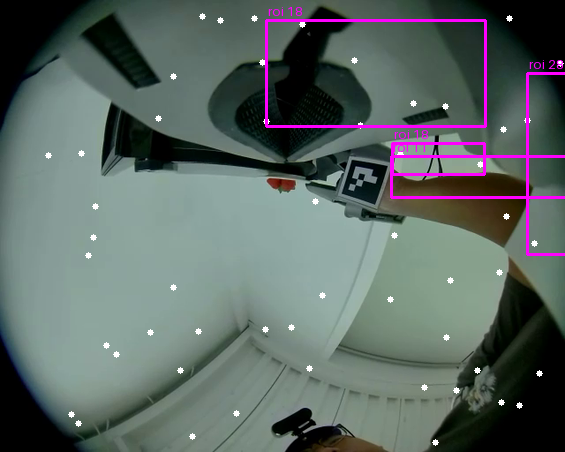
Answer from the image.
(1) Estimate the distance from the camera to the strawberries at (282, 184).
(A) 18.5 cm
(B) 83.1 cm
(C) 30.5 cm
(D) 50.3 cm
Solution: (C)
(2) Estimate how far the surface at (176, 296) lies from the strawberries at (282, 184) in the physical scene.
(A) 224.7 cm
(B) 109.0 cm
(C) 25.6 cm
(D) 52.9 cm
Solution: (B)
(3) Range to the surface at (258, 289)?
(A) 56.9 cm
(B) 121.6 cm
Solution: (B)
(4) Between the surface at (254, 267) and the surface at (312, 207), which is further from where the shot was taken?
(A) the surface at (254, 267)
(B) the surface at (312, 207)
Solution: (A)
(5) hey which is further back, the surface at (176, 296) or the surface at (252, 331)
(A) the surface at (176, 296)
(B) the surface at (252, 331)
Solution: (B)
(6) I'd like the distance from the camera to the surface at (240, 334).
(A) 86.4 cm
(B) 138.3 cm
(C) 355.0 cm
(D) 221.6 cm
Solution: (B)
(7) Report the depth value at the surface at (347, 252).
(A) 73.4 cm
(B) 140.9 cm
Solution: (A)
